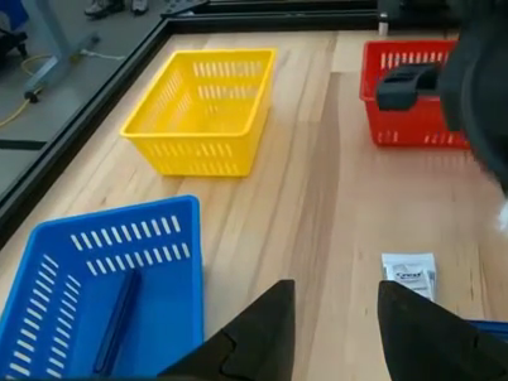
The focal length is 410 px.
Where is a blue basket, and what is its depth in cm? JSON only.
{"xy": [84, 234], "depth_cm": 28.0}
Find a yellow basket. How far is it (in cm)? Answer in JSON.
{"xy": [210, 57], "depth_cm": 43.2}
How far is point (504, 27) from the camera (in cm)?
20.6
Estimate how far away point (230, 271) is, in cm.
30.7
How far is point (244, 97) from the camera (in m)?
0.449
